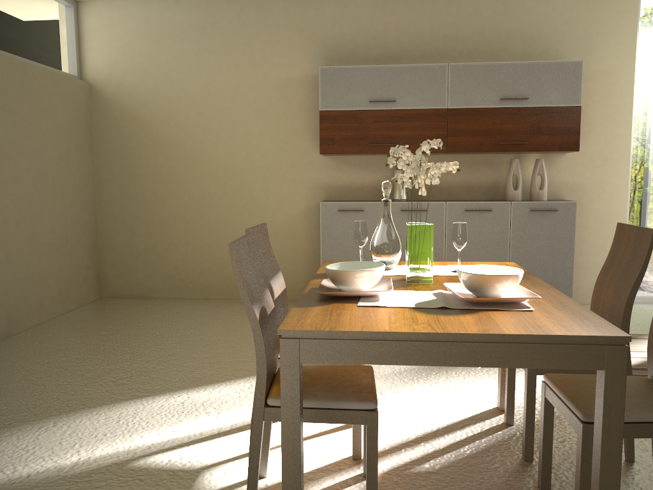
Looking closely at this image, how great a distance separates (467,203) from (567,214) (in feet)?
2.92

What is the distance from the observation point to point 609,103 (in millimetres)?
5257

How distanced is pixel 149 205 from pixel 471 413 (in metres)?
4.02

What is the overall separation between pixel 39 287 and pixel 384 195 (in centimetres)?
355

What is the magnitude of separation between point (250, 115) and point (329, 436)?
12.1 ft

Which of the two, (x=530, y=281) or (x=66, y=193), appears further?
(x=66, y=193)

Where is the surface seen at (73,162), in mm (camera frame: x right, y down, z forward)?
(-2414, -786, 5385)

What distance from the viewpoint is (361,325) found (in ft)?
5.63

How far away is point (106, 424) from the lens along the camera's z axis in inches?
113

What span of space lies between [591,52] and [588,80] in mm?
247

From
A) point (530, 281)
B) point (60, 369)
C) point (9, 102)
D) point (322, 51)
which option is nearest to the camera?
point (530, 281)

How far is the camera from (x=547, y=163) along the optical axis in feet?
17.6

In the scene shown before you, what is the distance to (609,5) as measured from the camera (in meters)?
5.16

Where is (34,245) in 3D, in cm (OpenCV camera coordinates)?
(-247, 0, 479)

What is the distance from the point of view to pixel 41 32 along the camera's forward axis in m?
5.06

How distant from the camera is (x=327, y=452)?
101 inches

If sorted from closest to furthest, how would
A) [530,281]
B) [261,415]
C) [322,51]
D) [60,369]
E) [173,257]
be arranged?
[261,415], [530,281], [60,369], [322,51], [173,257]

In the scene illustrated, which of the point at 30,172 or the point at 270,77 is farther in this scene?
the point at 270,77

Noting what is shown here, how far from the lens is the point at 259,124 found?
5.59 metres

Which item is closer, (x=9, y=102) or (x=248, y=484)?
(x=248, y=484)

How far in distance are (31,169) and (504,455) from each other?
426cm

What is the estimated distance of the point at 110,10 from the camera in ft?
18.4

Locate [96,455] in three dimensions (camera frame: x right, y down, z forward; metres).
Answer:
(-1.04, 0.95, 2.55)
